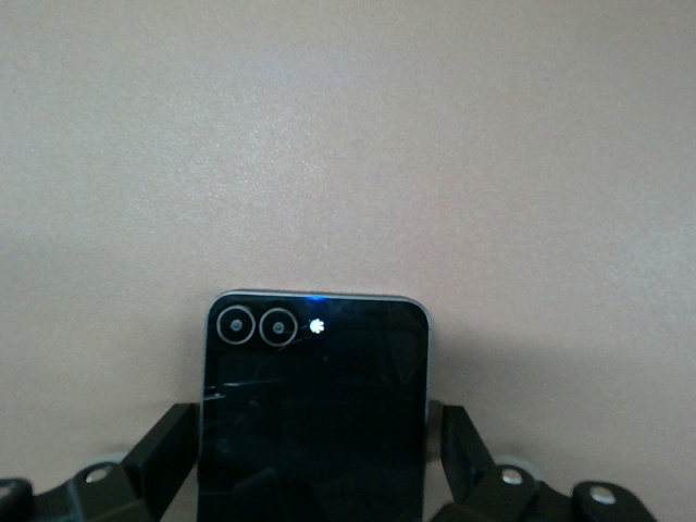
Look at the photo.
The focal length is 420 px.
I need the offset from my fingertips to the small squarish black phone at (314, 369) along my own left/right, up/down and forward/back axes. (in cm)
Left: 0.1 cm; up: 2.8 cm; back: 2.4 cm

